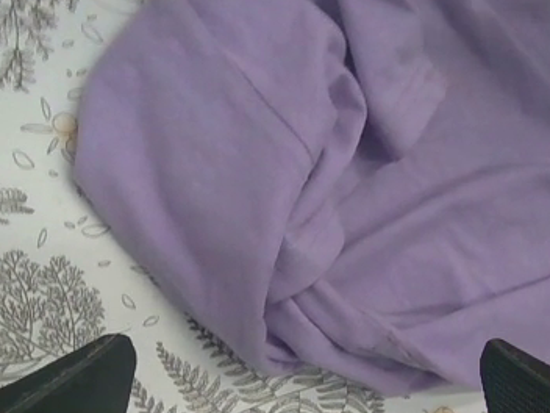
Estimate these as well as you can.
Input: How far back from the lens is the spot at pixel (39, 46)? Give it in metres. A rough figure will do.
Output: 0.26 metres.
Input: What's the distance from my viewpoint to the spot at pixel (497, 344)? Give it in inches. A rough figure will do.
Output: 5 inches.
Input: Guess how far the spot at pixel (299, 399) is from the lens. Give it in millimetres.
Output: 273 millimetres.
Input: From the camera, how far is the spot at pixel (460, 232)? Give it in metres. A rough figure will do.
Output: 0.32 metres.
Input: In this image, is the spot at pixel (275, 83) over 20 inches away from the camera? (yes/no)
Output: No.
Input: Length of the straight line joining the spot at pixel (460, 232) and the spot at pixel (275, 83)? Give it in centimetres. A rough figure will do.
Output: 14 centimetres.
